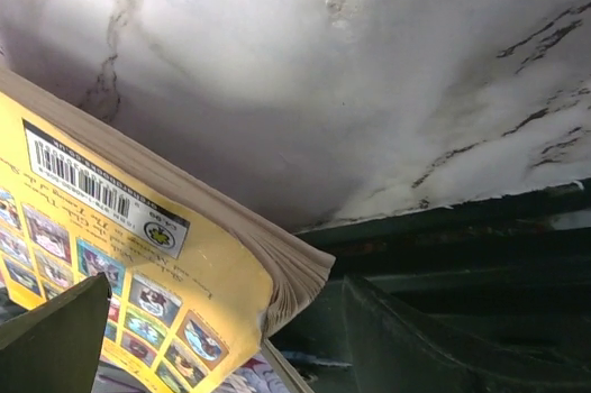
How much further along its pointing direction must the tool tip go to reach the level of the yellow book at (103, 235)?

0.9 cm

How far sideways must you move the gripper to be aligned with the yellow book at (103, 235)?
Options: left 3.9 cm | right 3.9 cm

left 3.9 cm

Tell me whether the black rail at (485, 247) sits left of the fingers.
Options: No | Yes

No

